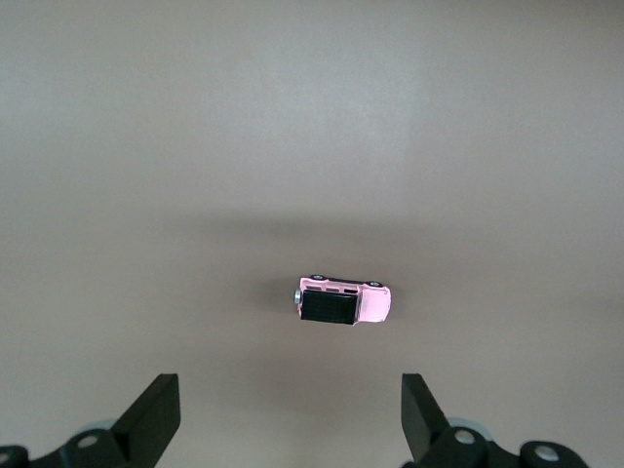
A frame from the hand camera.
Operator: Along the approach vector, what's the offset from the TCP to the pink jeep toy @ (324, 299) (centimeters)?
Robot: Along where the gripper points, the separation between its tips and the pink jeep toy @ (324, 299) is 31.9 centimeters.
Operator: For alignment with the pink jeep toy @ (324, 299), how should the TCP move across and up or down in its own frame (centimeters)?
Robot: To center the pink jeep toy @ (324, 299) on the tool axis, the gripper moves 2.1 centimeters to the right and 4.5 centimeters down.
